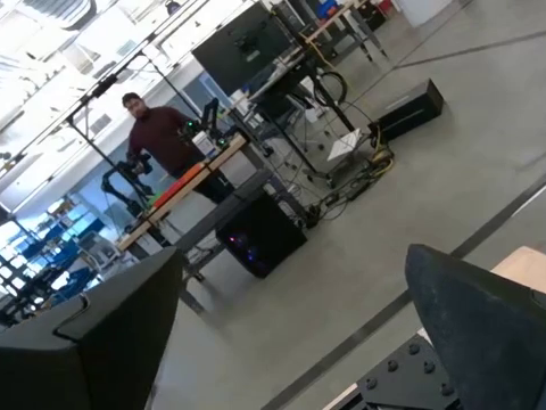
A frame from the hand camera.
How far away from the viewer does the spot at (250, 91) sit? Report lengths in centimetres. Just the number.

304.9

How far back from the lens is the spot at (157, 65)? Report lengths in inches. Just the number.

160.3

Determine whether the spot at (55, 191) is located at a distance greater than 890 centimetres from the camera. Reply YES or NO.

NO

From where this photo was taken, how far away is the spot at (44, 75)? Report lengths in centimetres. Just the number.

403.2

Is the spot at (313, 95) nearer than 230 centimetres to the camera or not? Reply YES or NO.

NO

